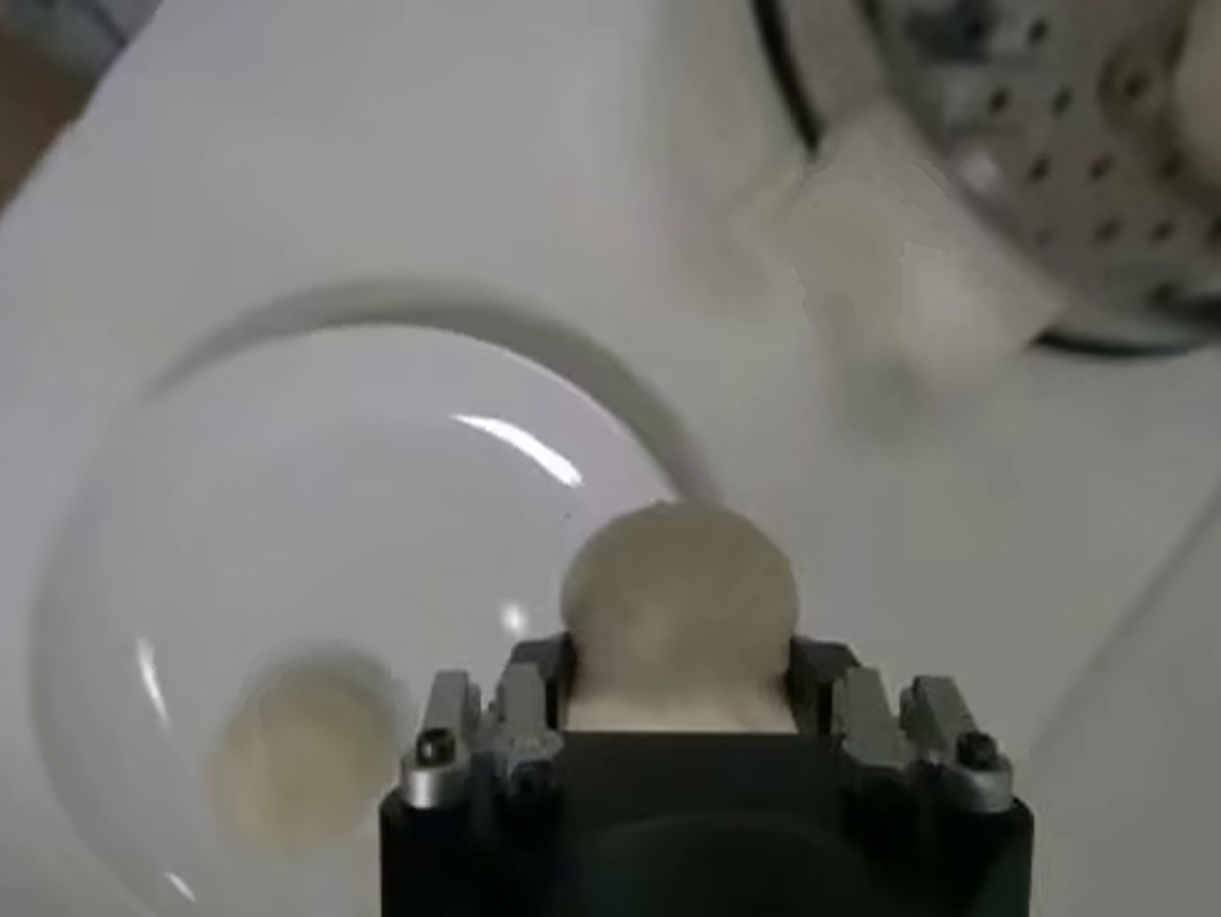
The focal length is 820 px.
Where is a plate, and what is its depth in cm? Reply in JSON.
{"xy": [345, 497], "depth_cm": 38.8}
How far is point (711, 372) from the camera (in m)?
0.411
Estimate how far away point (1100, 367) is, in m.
0.445
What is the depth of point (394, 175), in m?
0.379
